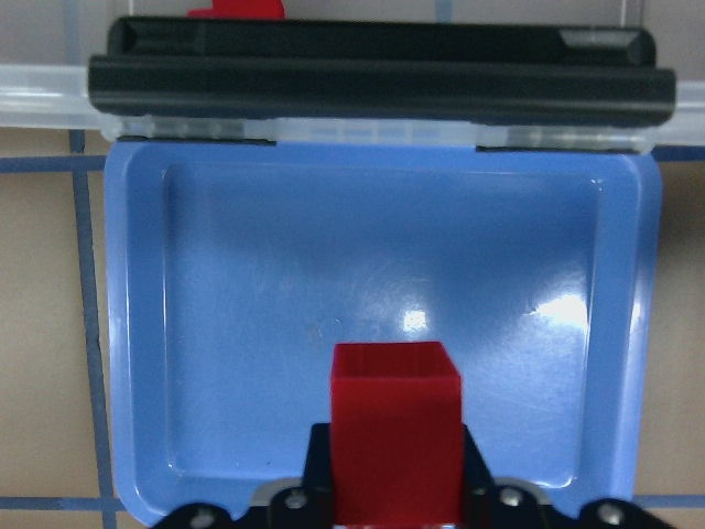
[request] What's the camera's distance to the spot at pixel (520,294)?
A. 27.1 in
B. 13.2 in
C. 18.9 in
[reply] B. 13.2 in
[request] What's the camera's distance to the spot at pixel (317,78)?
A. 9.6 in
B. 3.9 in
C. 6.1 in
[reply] C. 6.1 in
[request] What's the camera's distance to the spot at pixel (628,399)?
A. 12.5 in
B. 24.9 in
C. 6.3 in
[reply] A. 12.5 in
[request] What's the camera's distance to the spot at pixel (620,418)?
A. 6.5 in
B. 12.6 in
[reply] B. 12.6 in
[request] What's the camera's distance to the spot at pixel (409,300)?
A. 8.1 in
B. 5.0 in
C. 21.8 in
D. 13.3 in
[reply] D. 13.3 in
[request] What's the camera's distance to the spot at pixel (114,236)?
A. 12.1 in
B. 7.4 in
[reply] A. 12.1 in
